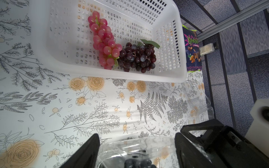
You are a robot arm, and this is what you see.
What margin of depth does the point at (228, 64) have over the point at (45, 42)?
0.426m
What margin of depth does the point at (245, 131) have over the white basket at (116, 75)?
0.317m
What margin of depth does the point at (143, 110) have over the point at (91, 53)?
0.070m
What margin of depth does the point at (107, 6) have over the point at (58, 122)?
0.090m
How far is it from the white basket at (116, 75) over to the point at (245, 131)?
0.719m
Measure the point at (45, 42) to the point at (91, 53), straight line.
0.125m
In the actual world, the point at (107, 6) is how far from the point at (228, 64)?
0.690m
